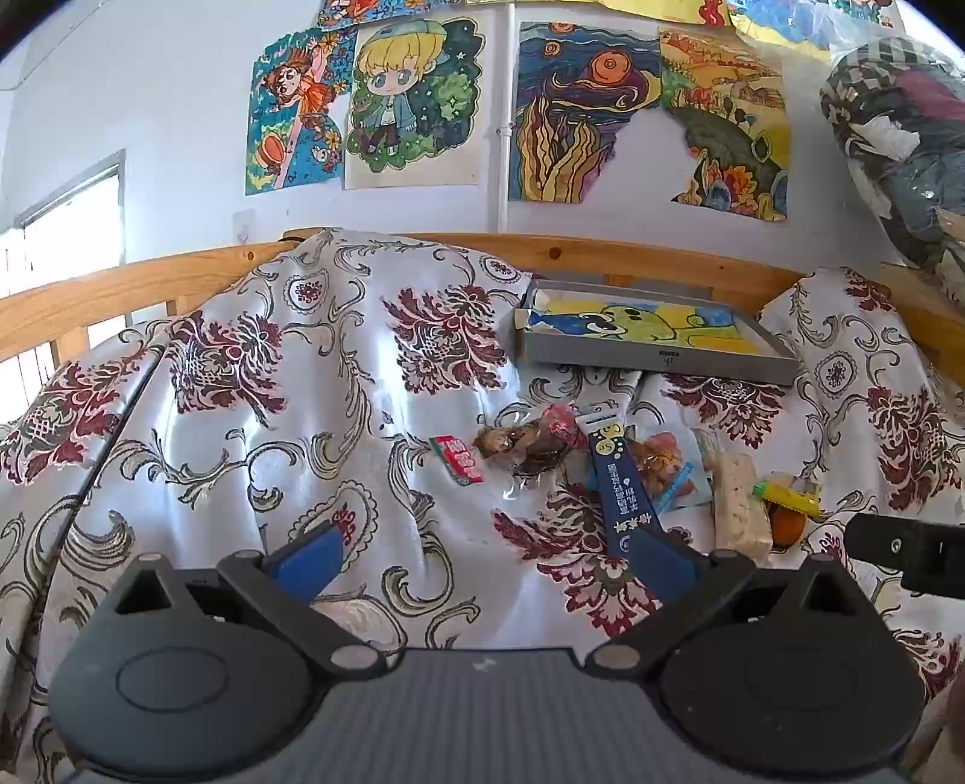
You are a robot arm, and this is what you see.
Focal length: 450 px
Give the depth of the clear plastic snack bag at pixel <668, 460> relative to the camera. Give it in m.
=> 0.371 metres
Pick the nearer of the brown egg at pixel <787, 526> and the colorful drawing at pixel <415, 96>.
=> the brown egg
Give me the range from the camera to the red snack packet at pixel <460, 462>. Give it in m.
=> 0.387 metres
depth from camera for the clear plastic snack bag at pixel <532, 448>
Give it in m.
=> 0.386 metres
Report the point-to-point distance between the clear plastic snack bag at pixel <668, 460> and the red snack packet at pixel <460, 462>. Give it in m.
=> 0.184 metres
